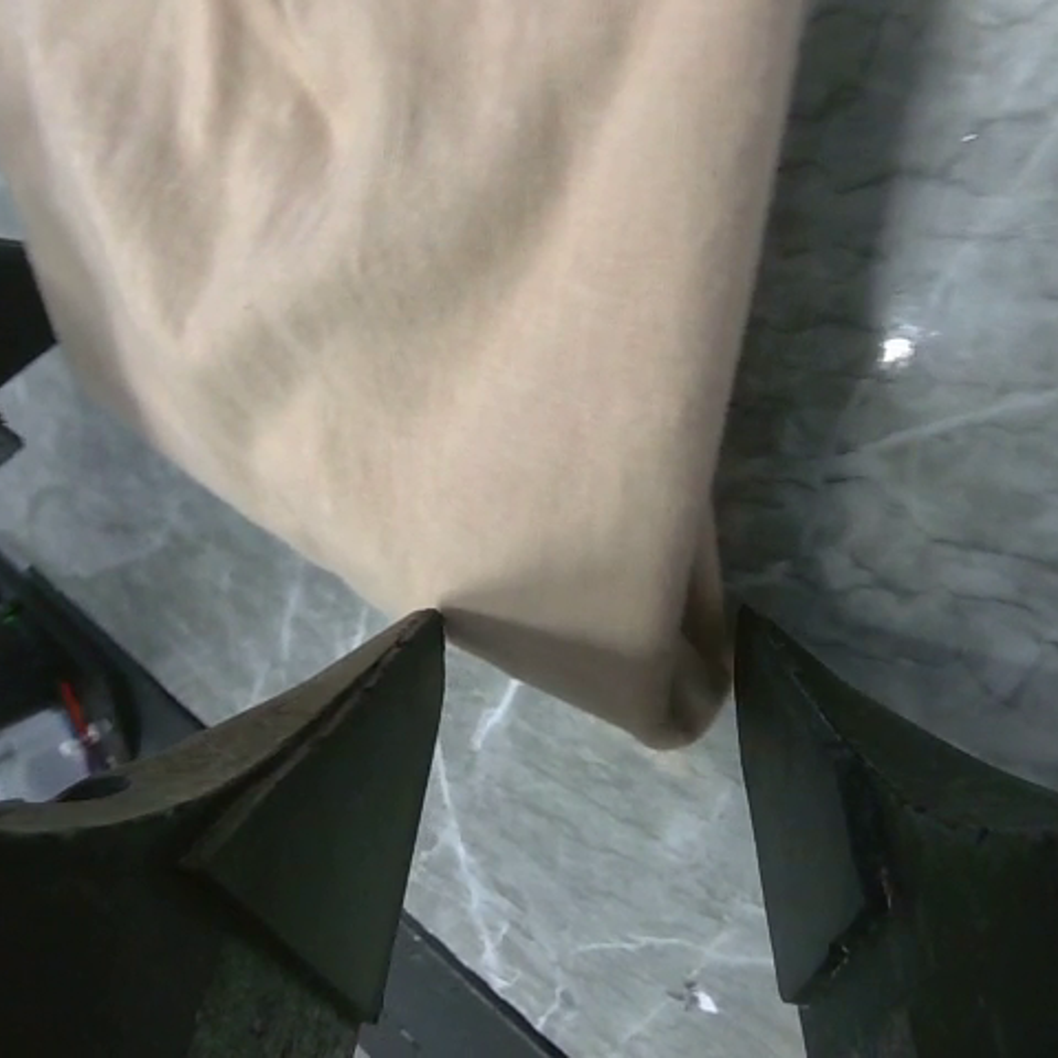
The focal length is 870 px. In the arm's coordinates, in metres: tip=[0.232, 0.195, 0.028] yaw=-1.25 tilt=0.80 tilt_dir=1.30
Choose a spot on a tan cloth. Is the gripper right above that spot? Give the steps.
Tan cloth: pixel (406, 263)
Spot straight below the gripper: (585, 631)
Error right in the picture ≈ -0.020 m
Error up in the picture ≈ 0.061 m
Picture right, in the arm's axes = (cos(yaw), sin(yaw)) = (cos(-1.25), sin(-1.25)) = (0.315, -0.949)
Picture up, in the arm's axes = (-sin(yaw), cos(yaw)) = (0.949, 0.315)
Move = error right * picture right + error up * picture up = -0.020 * (0.315, -0.949) + 0.061 * (0.949, 0.315) = (0.052, 0.038) m
New position = tip + move = (0.232, 0.195) + (0.052, 0.038) = (0.284, 0.233) m
Distance to move = sqrt(0.052^2 + 0.038^2) = 0.064 m
Lined up (within 0.02 m)? 0.064 >= 0.02, so no
